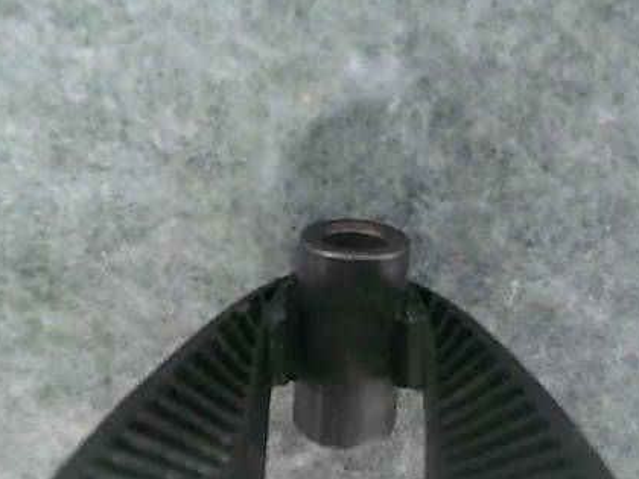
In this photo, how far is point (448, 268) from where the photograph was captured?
0.13 meters

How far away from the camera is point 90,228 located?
0.420 feet

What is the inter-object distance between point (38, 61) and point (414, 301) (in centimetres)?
7.7

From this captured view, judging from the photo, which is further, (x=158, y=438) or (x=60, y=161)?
(x=60, y=161)

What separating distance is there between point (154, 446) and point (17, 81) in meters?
0.07

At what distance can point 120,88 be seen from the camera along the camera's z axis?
0.404 ft

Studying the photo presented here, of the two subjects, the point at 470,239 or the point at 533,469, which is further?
the point at 470,239

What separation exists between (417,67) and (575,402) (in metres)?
0.07

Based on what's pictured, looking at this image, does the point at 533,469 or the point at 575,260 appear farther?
the point at 575,260

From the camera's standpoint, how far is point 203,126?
0.12 meters

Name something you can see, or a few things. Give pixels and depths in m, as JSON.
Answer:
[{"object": "black sleeve", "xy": [349, 320], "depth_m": 0.112}]

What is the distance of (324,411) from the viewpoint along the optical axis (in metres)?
0.12

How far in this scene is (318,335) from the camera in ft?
0.38

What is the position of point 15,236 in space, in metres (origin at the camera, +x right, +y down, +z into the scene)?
(-0.053, -0.001, 0.129)

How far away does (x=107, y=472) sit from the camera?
8.6 centimetres

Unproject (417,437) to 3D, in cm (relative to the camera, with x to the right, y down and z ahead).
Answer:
(1.9, 3.8, 13.4)

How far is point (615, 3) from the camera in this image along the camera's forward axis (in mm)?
117

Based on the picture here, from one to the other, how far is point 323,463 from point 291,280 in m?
0.04
